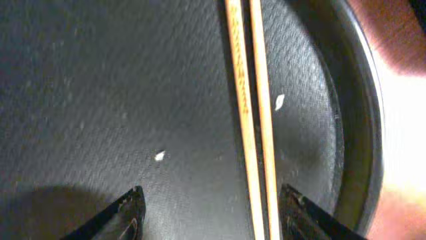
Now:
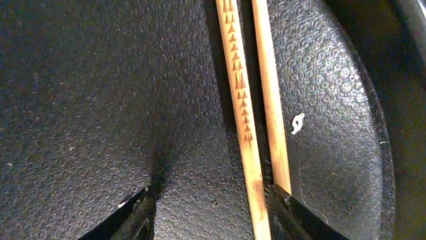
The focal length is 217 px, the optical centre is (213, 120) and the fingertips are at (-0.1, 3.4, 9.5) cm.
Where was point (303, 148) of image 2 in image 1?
[283, 119]
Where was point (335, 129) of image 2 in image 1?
[305, 106]
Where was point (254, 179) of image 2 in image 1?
[249, 141]
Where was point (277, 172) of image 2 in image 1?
[264, 138]
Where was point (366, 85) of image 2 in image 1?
[326, 77]
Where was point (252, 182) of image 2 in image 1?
[247, 143]
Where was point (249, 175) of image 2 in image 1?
[245, 138]
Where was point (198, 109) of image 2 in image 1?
[212, 89]
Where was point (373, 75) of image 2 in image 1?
[331, 70]
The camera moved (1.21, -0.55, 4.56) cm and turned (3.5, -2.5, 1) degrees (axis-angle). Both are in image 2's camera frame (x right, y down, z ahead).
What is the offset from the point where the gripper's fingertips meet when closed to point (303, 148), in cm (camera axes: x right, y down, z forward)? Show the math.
Same point in image 1: (283, 119)
Lens distortion: small
Without the rotation = (283, 119) rotated by (-3.5, 2.5, -1) degrees = (294, 131)
Disparity in y = 131 - 148 = -17 px
Pixels from centre = 131 - 120 = 11 px
Depth = (focal length * move down - pixels from centre * move ahead) / disparity = (217 * (-0.55) - 11 * 4.56) / (-17) = (-119.35 - 50.16) / (-17) = -169.51 / (-17) = 10.0 cm
Right of the camera = (x - centre x) * depth / focal length = (303 - 213) * 10.0 / 217 = 4.1 cm
Down from the camera = (y - centre y) * depth / focal length = (148 - 120) * 10.0 / 217 = 1.3 cm
Offset = (right, down, depth) - fingertips = (4.1, 1.3, 10.0) - (-0.1, 3.4, 9.5) = (4.2, -2.1, 0.5) cm
Would the fingertips close on that exact spot? maybe
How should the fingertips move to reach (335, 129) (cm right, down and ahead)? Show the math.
Same point in image 1: (305, 106)
Lens distortion: small
Without the rotation = (305, 106) rotated by (-3.5, 2.5, -1) degrees = (316, 117)
Disparity in x = 316 - 335 = -19 px
Pixels from centre = 316 - 213 = 103 px
Depth = (focal length * move right - pixels from centre * move ahead) / disparity = (217 * 1.21 - 103 * 4.56) / (-19) = (262.57 - 469.68) / (-19) = -207.11 / (-19) = 10.9 cm
Right of the camera = (x - centre x) * depth / focal length = (335 - 213) * 10.9 / 217 = 6.1 cm
Down from the camera = (y - centre y) * depth / focal length = (129 - 120) * 10.9 / 217 = 0.5 cm
Offset = (right, down, depth) - fingertips = (6.1, 0.5, 10.9) - (-0.1, 3.4, 9.5) = (6.2, -2.9, 1.4) cm
Would the fingertips close on that exact spot? no
